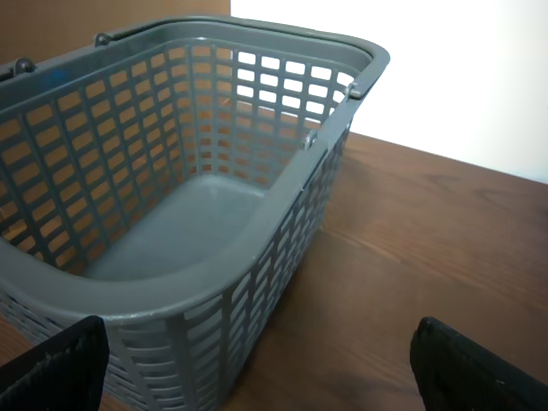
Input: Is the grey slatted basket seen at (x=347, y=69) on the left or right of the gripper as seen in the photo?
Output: right
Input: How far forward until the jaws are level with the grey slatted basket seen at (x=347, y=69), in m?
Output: 0.385
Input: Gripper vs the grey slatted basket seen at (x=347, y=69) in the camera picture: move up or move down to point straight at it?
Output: up
